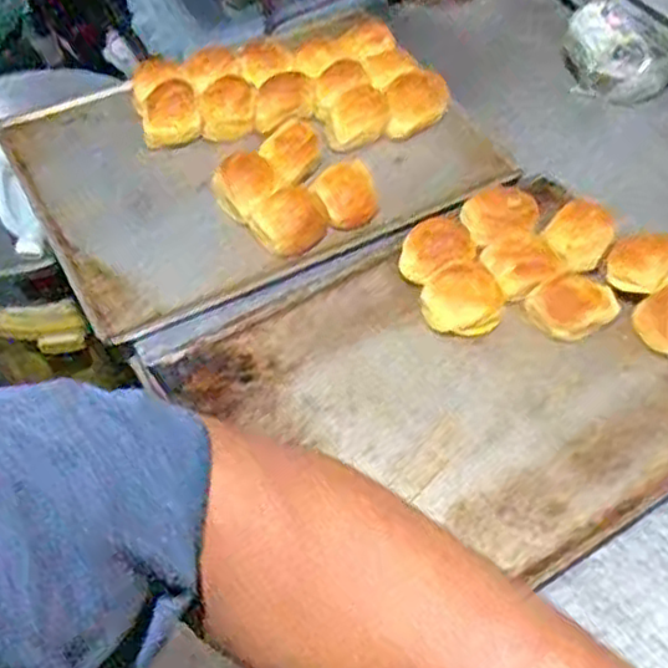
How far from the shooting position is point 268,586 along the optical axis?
0.972 ft

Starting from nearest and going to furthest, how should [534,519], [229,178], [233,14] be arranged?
[534,519] < [229,178] < [233,14]

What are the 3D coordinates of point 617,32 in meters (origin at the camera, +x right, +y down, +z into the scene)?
(0.297, -0.315, 0.891)

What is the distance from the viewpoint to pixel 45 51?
1.696 meters

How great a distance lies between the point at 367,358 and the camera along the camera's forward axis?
2.355 feet

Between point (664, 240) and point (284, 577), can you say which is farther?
point (664, 240)

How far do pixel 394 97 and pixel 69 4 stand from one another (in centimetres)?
91.5

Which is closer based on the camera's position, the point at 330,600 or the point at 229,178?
the point at 330,600

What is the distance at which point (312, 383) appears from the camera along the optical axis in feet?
2.306

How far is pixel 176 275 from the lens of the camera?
76.4 cm

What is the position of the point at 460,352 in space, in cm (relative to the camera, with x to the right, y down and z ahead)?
(10.9, 1.6, 71.4)

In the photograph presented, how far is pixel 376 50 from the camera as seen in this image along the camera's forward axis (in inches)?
36.24

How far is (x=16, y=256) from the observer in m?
1.169

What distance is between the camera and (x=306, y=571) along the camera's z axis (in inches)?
11.76

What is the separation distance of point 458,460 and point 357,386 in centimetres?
10.8

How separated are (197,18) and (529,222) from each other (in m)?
0.597

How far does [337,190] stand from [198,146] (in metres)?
0.178

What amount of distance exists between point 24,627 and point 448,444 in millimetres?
463

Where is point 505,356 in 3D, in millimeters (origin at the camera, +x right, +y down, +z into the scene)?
(147, 20, 713)

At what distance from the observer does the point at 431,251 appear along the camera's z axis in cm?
76.7

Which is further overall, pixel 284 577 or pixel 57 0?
pixel 57 0

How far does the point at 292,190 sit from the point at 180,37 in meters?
0.490

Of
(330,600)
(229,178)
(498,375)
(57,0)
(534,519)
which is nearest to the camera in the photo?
(330,600)
